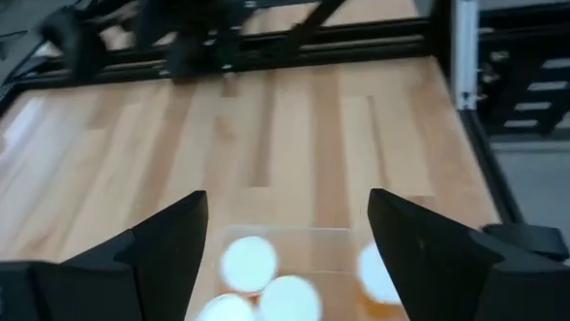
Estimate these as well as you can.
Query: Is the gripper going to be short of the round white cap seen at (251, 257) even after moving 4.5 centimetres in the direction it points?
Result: Yes.
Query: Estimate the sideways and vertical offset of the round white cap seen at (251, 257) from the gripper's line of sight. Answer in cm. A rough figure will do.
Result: left 2 and down 11
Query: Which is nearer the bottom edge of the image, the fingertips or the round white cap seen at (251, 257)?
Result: The round white cap seen at (251, 257).
